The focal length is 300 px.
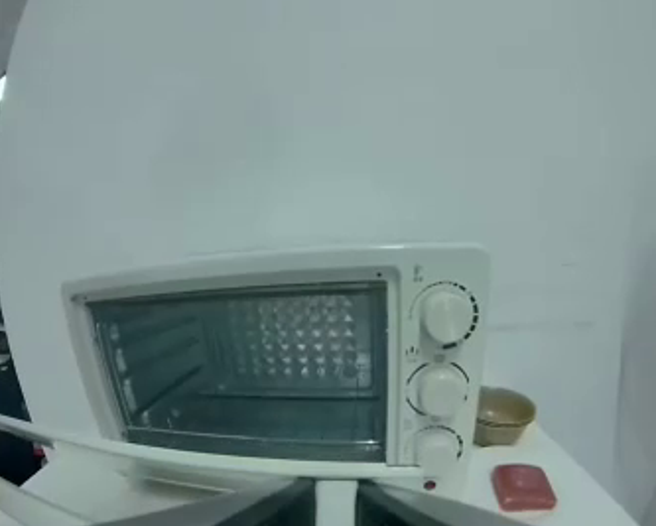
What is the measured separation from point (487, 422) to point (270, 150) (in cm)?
54.5

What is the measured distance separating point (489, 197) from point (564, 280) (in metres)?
0.22

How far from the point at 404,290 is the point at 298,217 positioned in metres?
0.33

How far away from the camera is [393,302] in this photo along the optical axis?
23.1 centimetres

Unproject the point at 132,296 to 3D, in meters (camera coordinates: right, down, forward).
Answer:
(-0.195, 0.025, 0.271)

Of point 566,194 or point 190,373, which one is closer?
point 190,373

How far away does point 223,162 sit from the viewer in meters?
0.53

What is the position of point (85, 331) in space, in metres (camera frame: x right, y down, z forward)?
(-0.269, 0.061, 0.274)

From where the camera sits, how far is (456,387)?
0.21m

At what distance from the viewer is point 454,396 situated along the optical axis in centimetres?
20.8

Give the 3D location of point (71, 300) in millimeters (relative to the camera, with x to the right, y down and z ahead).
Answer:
(-280, 25, 271)

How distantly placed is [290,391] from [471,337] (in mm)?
336

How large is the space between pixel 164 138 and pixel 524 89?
2.217ft

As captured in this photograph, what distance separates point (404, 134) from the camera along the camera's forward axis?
508mm

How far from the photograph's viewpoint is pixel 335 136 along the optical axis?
516mm

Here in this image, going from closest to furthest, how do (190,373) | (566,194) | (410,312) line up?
(410,312)
(190,373)
(566,194)

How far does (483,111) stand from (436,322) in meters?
0.47

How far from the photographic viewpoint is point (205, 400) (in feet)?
1.47

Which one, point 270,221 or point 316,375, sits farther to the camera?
point 270,221

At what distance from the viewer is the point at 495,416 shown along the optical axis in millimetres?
350

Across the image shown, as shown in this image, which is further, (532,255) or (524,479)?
(532,255)

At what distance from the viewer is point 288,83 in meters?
0.52

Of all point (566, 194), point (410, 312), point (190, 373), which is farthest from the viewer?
point (566, 194)
